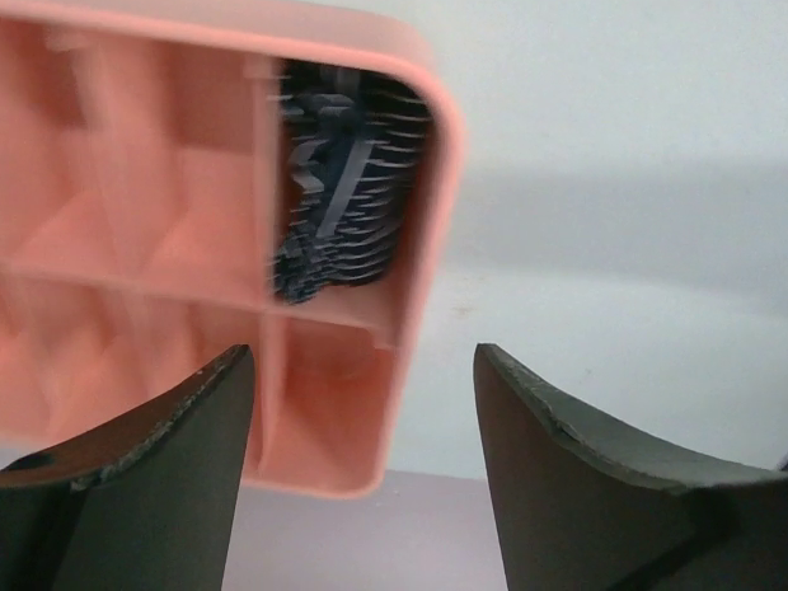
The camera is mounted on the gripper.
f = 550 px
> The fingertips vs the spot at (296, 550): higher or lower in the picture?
The fingertips are higher in the picture.
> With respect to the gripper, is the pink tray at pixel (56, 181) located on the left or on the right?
Left, as far as I can tell.
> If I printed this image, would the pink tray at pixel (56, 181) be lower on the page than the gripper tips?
No.
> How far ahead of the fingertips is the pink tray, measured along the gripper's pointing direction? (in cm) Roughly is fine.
Around 13 cm to go.
